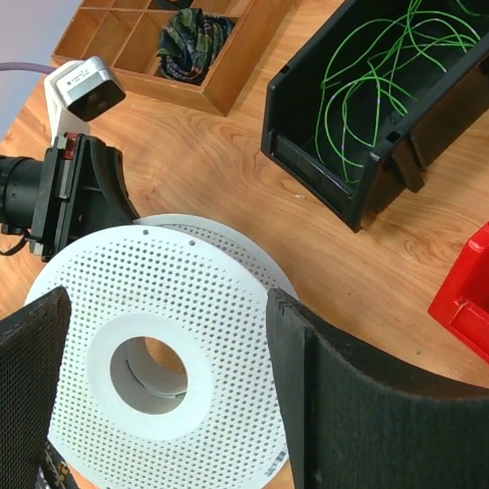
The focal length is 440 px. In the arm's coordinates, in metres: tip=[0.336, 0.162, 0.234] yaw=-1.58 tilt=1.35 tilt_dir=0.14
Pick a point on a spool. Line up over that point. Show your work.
Spool: at (207, 275)
Spot straight below the gripper: (348, 377)
Gap right in the image ≈ -0.038 m
Gap up in the image ≈ 0.046 m
Image right, in the arm's axes = (cos(yaw), sin(yaw)) = (cos(-1.58), sin(-1.58)) = (-0.009, -1.000)
Image up, in the arm's axes = (-sin(yaw), cos(yaw)) = (1.000, -0.009)
Move = gap right × image right + gap up × image up = -0.038 × (-0.009, -1.000) + 0.046 × (1.000, -0.009) = (0.046, 0.038) m
Goal = tip + move = (0.336, 0.162) + (0.046, 0.038) = (0.382, 0.200) m
Distance to move = √(0.046² + 0.038²) = 0.060 m
Lined up before the move (within 0.02 m)? 0.060 ≥ 0.02, so no
